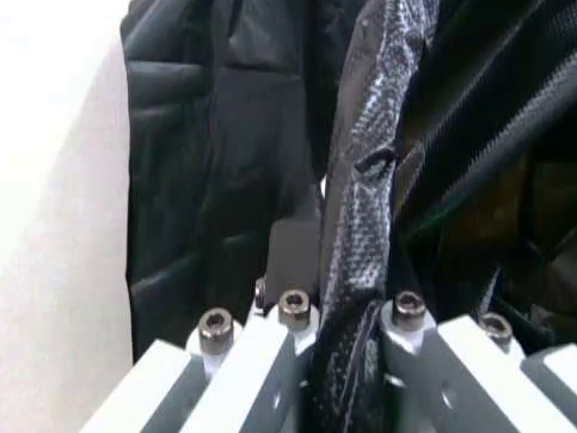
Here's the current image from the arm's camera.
depth of point (71,281) Answer: Approximately 33.8 centimeters
Camera distance of point (249,251)? Answer: Approximately 39.7 centimeters
Can you tell if point (147,104) is more than 20 centimeters away from the camera? Answer yes or no. Answer: Yes
Q: distance between point (71,281) and point (114,17)? Answer: Approximately 17.3 centimeters
Estimate the distance between the camera and point (4,215). Answer: Approximately 31.1 centimeters
Can you estimate how far point (147,104) is from point (249,251)? Answer: Approximately 15.8 centimeters
Point (19,46) is how far from the camera? Answer: Approximately 29.6 centimeters
